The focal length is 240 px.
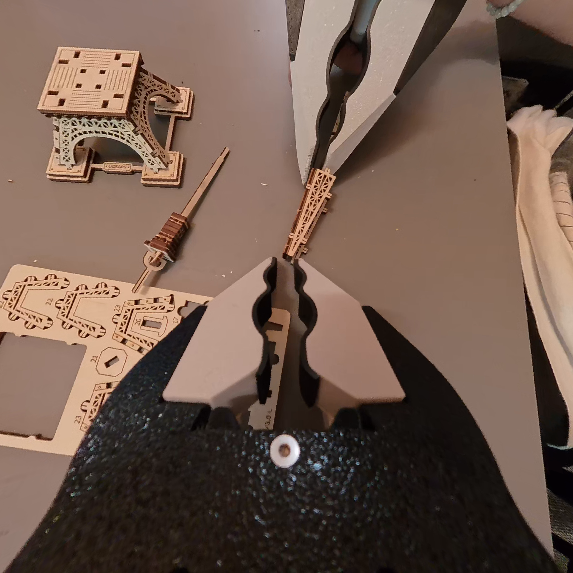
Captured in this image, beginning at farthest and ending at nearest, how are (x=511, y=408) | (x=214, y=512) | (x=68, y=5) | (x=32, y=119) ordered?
(x=68, y=5) > (x=32, y=119) > (x=511, y=408) > (x=214, y=512)

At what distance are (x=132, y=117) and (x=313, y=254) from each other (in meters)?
0.134

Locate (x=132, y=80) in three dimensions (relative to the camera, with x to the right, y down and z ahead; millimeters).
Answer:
(-88, -118, 138)

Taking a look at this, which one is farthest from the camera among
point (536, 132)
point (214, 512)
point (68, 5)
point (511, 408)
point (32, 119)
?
point (536, 132)

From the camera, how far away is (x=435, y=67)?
213 millimetres

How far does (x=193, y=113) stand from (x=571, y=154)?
351mm

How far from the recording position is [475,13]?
0.772 feet

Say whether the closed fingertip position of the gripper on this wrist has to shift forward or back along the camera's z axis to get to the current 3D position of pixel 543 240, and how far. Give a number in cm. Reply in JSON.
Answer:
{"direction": "forward", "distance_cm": 5.8}

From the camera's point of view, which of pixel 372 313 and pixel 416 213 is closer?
pixel 372 313

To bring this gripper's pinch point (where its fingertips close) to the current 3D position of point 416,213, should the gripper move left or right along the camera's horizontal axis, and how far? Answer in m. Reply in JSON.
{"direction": "right", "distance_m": 0.094}

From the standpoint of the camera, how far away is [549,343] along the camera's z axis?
0.698 ft

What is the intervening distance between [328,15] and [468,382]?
0.217 m

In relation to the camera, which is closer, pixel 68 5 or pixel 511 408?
pixel 511 408

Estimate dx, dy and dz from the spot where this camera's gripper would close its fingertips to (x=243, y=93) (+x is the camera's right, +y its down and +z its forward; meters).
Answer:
(-0.034, -0.138, 0.038)

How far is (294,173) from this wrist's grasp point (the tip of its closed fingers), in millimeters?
72

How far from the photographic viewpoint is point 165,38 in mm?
199

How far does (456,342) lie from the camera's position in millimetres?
152

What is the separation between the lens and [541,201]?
0.705ft

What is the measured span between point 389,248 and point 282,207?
0.079 m

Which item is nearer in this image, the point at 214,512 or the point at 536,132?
the point at 214,512

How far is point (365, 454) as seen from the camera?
4.9 cm

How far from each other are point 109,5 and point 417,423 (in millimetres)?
356

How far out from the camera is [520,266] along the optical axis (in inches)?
6.65

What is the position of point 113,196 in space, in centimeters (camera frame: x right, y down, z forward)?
(-11.5, -6.0, 16.0)

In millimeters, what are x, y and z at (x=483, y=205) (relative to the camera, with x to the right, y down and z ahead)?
(147, -60, 180)

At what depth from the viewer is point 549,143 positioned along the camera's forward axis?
0.246m

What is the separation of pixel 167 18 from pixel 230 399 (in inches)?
12.02
